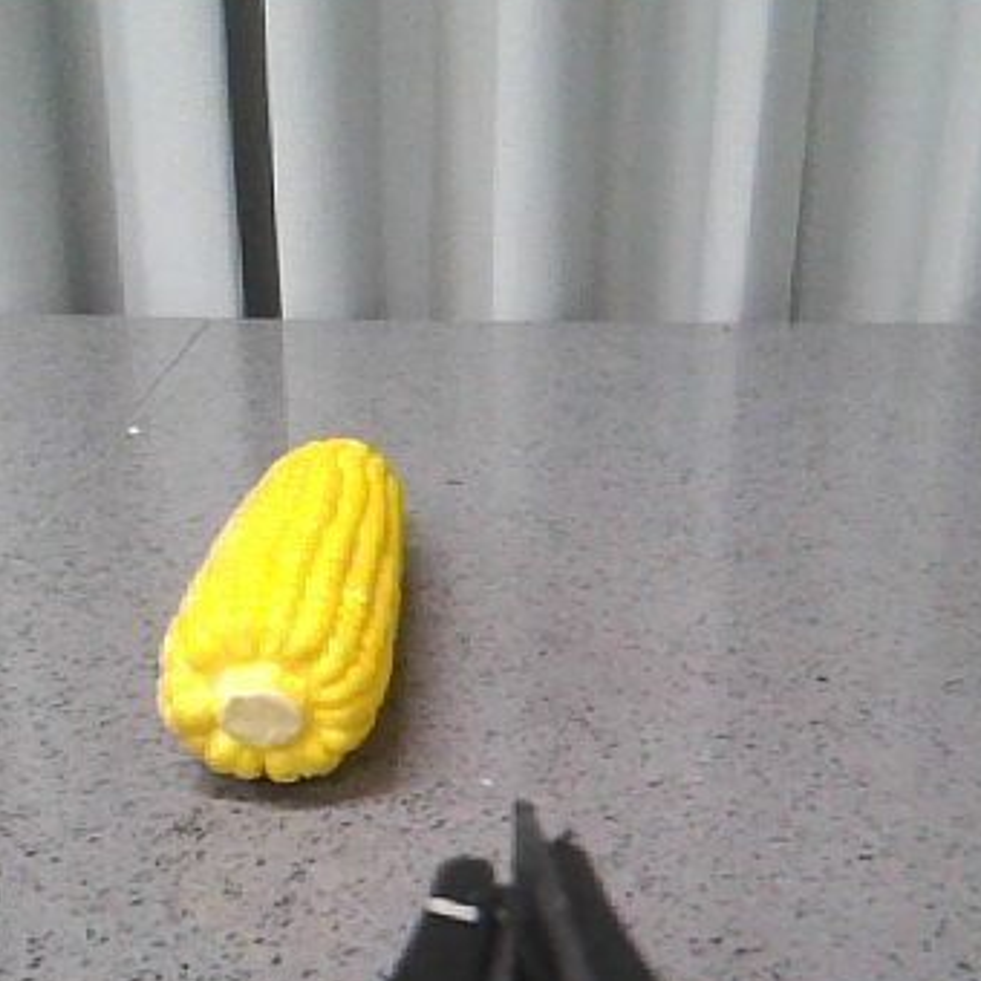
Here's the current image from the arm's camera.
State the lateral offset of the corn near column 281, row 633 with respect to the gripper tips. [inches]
Left 2.0 in.
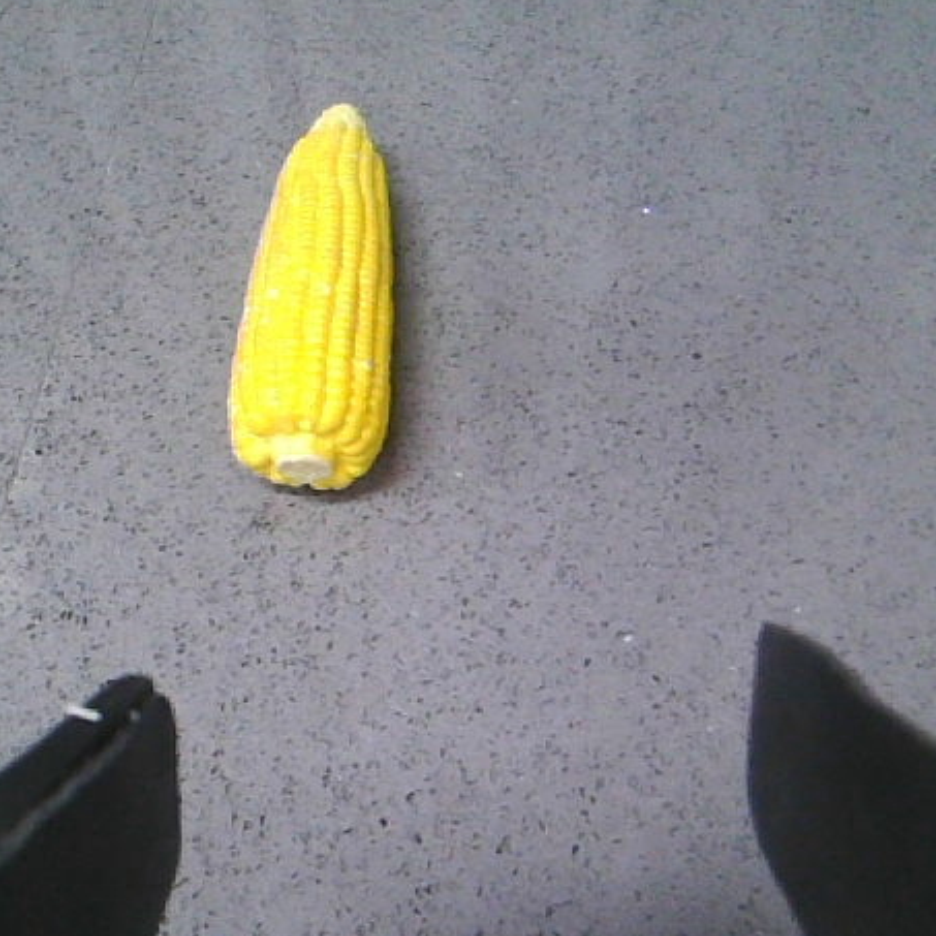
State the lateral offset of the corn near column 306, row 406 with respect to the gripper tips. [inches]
Left 1.9 in.
